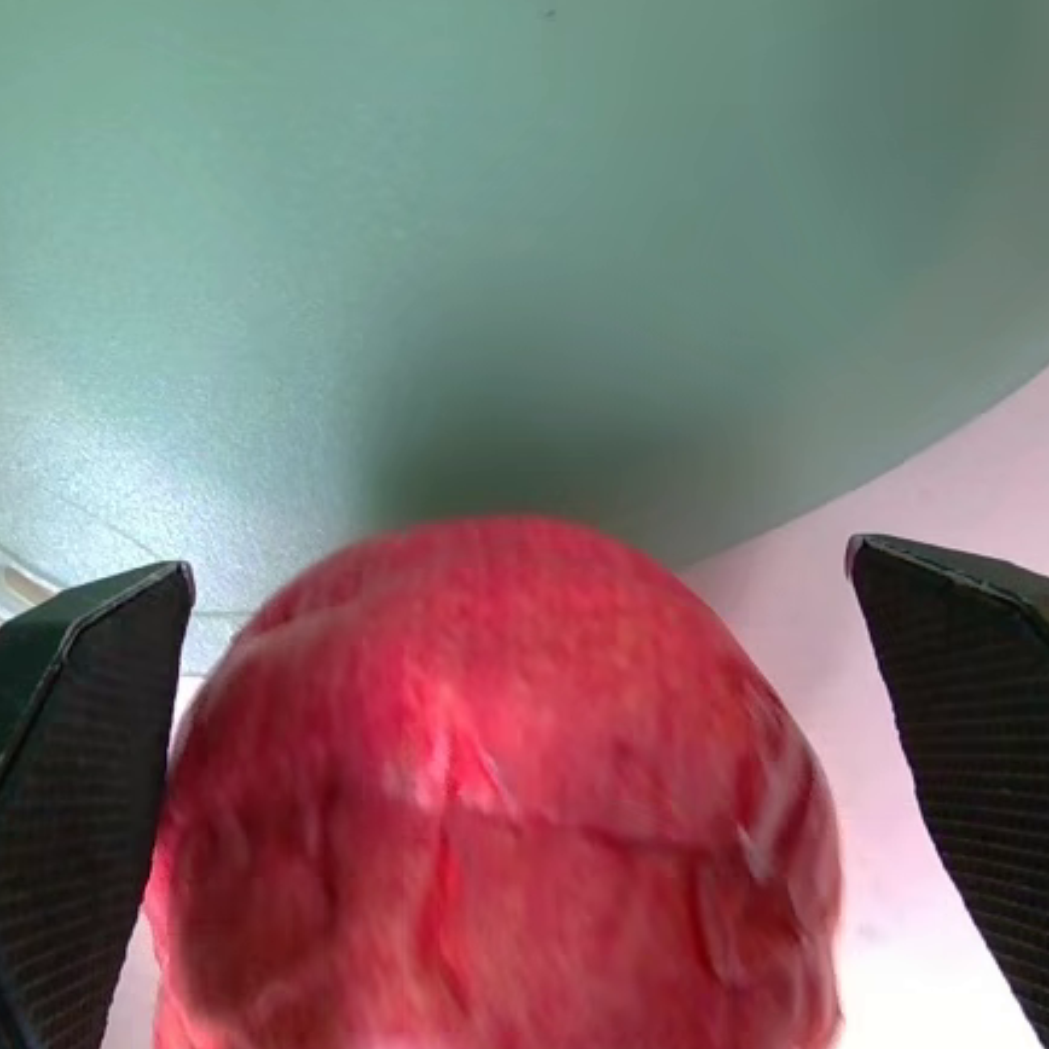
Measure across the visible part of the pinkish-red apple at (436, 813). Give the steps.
True size: about 6.1 cm
Edge pixels: (163, 813), (835, 813)
Size in the image = 835 - 163 = 672 px
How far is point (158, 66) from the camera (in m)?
0.13
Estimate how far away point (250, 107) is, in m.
0.13
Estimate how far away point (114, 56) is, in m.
0.13
